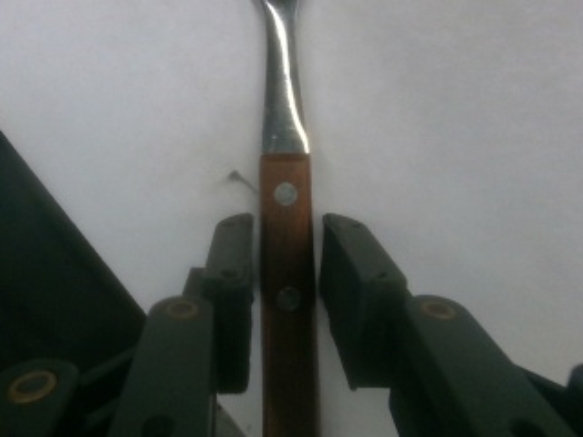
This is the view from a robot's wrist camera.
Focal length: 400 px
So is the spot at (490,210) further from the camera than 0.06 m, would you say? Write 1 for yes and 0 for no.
1

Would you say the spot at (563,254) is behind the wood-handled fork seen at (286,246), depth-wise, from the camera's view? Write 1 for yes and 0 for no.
1

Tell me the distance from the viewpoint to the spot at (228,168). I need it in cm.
About 11 cm

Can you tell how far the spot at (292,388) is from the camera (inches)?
About 3 in

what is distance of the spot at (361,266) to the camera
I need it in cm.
About 7 cm

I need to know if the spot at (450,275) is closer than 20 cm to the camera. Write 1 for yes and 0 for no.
1

